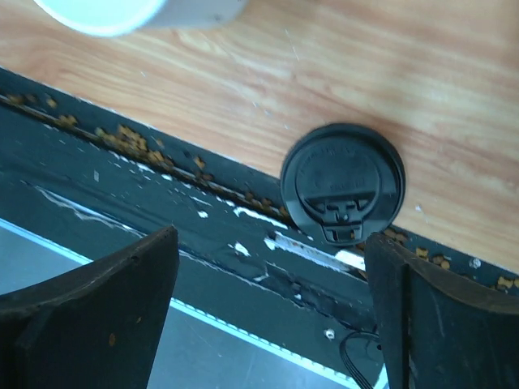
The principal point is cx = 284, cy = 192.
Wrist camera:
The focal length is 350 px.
Estimate the white cup's position minus the fingertip point, component-wise along the camera axes x forward, y left, z up, in centimeters.
Answer: [-0.3, 7.1, 9.2]
From the spot where the gripper fingertips meet, where is the black lid? I want three numbers in centimeters, along the camera axes x forward, y left, z up.
Answer: [8.9, -4.5, 3.2]
